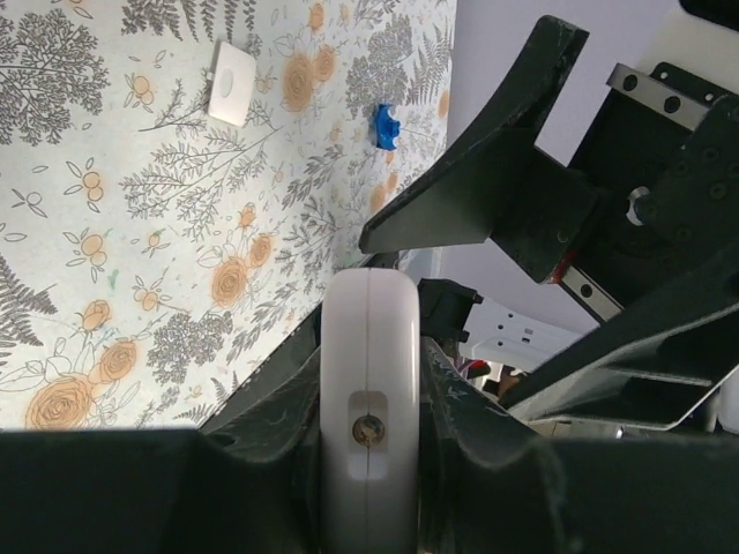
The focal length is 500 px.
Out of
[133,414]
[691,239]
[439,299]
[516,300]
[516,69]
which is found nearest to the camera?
[691,239]

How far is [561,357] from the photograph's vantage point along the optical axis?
14.4 cm

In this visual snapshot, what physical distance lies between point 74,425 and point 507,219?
11.20 inches

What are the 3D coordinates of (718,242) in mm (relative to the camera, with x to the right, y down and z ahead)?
(118, -12, 162)

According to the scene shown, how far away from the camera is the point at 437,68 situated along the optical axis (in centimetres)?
66.6

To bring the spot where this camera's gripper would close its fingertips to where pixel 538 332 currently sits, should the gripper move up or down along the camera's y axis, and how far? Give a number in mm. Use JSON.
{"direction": "down", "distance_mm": 40}

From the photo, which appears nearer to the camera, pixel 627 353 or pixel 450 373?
pixel 450 373

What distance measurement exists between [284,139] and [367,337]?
14.42 inches

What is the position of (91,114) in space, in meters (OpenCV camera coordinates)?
(-0.146, -0.085, 0.266)

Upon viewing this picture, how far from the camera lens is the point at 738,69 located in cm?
16.6

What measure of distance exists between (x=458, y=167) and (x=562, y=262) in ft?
0.209

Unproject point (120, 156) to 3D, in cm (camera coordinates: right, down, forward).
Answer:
(-14.1, -6.9, 28.7)

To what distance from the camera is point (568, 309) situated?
850mm

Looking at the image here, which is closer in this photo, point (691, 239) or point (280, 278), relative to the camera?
point (691, 239)

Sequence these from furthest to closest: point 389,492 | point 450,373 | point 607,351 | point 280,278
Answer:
1. point 280,278
2. point 607,351
3. point 450,373
4. point 389,492

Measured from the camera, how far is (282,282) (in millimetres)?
474

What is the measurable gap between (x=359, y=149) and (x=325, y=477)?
0.487m

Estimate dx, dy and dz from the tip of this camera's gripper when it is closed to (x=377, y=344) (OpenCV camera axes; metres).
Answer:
(-0.003, -0.009, -0.069)

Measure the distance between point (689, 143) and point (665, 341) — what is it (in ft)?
0.227

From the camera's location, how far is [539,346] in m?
0.520

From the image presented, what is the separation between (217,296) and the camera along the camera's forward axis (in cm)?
39.6

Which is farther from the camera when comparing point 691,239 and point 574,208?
point 574,208

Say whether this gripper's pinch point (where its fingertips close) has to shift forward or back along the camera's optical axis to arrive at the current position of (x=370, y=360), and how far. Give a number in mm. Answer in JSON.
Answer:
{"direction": "back", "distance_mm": 70}

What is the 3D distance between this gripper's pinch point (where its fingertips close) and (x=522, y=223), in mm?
114

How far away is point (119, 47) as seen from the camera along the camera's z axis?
0.883 feet

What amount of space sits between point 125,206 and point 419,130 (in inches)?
17.95

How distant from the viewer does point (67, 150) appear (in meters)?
0.260
